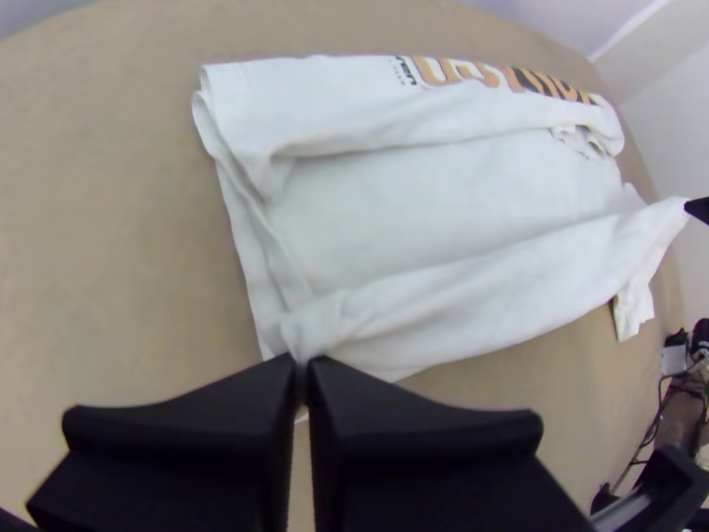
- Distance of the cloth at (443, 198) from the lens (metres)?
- approximately 0.259 m
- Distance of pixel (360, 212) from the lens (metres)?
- approximately 0.230 m
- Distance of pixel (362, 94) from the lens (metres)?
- approximately 0.238 m
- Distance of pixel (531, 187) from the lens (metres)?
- approximately 0.309 m
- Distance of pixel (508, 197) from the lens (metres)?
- approximately 0.290 m
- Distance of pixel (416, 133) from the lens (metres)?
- approximately 0.251 m
